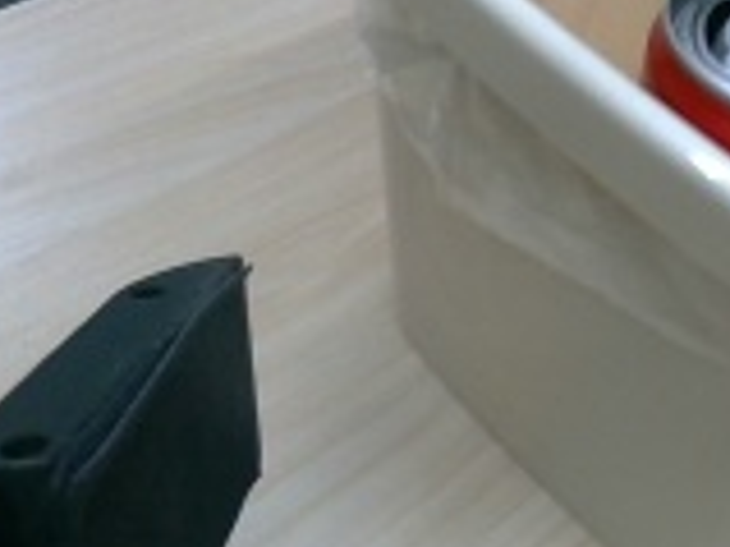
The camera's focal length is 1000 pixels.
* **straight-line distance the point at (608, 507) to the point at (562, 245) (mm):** 96
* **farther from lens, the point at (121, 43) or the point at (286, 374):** point at (121, 43)
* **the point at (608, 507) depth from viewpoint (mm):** 252
